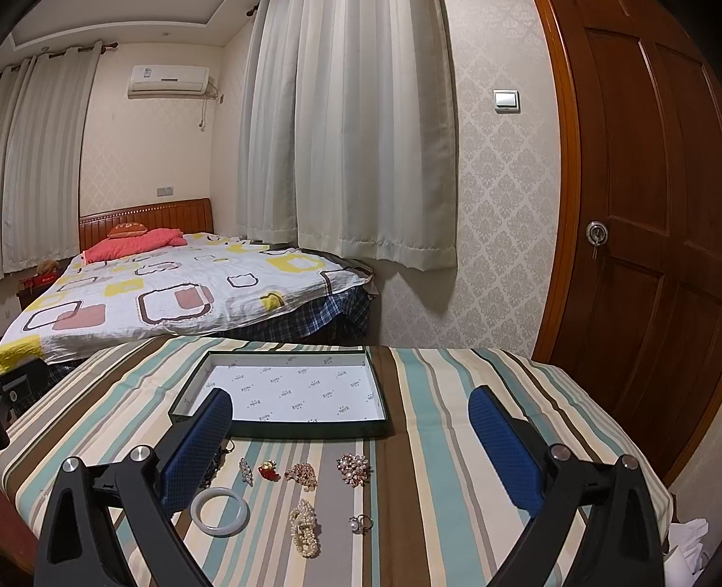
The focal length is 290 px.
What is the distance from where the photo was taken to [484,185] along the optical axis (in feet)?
2.794

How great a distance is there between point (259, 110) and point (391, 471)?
1.926 m

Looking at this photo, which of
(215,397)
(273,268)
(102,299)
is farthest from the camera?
(273,268)

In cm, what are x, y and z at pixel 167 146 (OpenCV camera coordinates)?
(-183.7, -146.1, 211.2)

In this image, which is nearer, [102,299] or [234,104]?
[102,299]

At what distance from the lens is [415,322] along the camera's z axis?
3.810 feet

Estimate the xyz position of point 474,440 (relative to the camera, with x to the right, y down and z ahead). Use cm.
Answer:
(17.3, 21.7, 37.5)

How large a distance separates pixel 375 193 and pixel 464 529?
1085 millimetres

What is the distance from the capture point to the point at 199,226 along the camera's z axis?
2521mm

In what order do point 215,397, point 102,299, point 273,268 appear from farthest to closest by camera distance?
1. point 273,268
2. point 102,299
3. point 215,397

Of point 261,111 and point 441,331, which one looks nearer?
point 441,331

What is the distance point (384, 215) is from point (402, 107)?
1.388 feet

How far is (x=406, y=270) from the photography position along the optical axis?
114.0 cm

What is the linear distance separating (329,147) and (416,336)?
87.3 centimetres

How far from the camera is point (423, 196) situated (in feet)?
2.960

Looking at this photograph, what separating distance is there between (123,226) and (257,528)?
2512mm

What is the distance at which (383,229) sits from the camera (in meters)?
1.126

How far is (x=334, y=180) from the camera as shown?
1.149 meters

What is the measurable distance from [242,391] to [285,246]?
1240mm

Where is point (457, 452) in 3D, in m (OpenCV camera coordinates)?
(0.140, 0.223, 0.354)

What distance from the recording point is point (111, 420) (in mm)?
323

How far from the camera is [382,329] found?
1298mm

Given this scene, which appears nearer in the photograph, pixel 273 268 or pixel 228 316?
pixel 228 316
